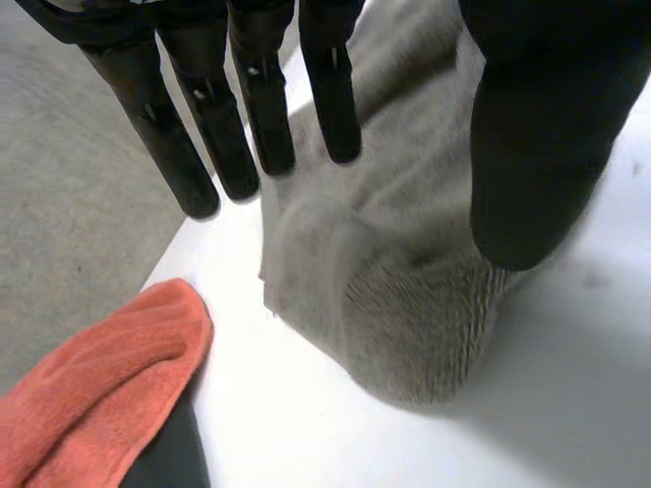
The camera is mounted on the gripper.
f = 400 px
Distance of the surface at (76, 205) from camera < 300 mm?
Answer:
nope
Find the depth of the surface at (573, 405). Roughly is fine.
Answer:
around 163 mm
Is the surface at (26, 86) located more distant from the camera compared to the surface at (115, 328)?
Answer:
yep
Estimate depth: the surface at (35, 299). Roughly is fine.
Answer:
around 620 mm
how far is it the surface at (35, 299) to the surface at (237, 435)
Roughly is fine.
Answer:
around 523 mm
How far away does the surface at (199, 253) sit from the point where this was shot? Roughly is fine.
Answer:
around 544 mm
